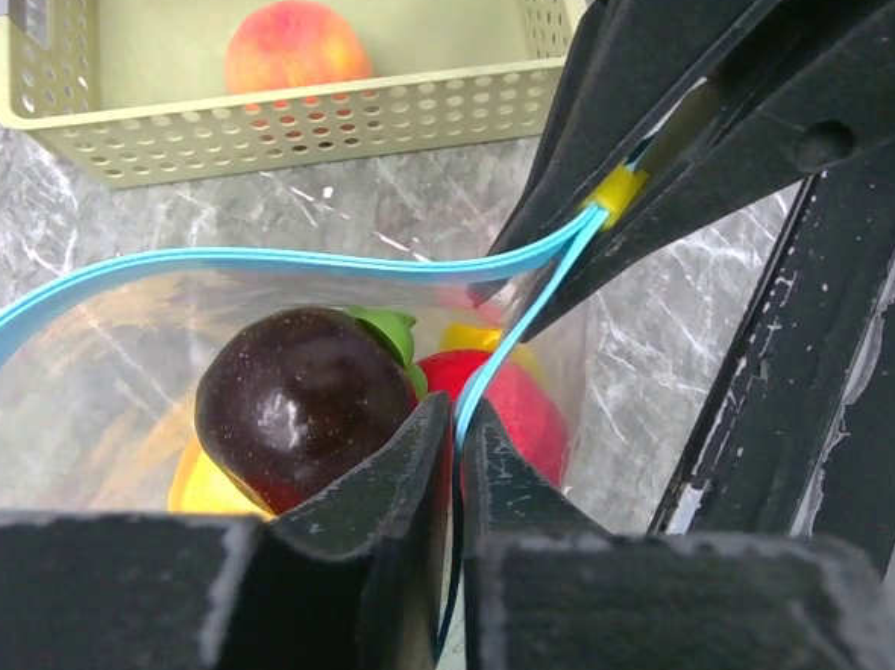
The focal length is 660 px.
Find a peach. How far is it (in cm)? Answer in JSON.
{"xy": [293, 49], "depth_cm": 33.8}
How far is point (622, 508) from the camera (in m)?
0.358
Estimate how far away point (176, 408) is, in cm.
35.5
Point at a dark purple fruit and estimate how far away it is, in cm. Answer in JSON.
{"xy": [307, 400], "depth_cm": 17.9}
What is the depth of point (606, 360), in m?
0.379
